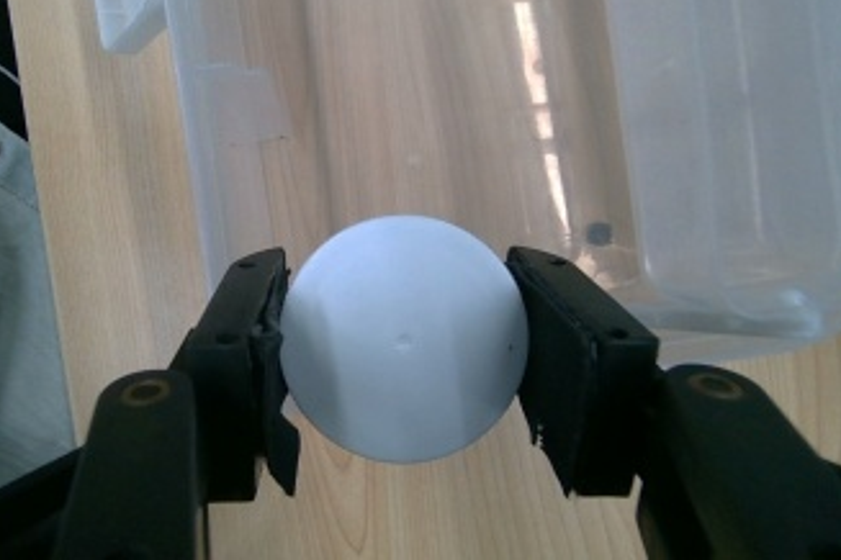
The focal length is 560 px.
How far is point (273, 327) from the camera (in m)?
0.08
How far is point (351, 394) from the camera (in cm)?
8.8
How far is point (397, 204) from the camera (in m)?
0.25
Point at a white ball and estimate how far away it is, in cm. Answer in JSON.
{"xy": [399, 335], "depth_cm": 8.7}
